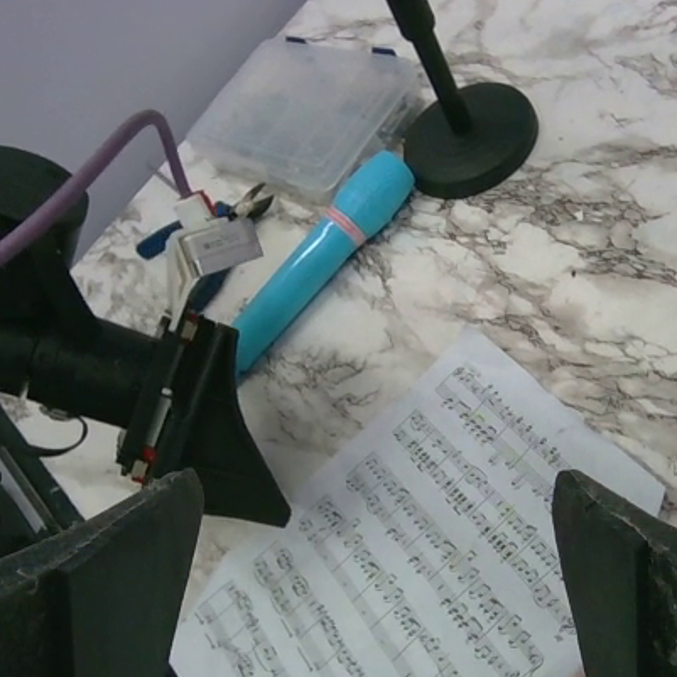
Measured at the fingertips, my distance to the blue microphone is 39cm.
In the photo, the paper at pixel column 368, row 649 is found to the left of the gripper.
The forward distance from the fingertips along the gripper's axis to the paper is 6cm.
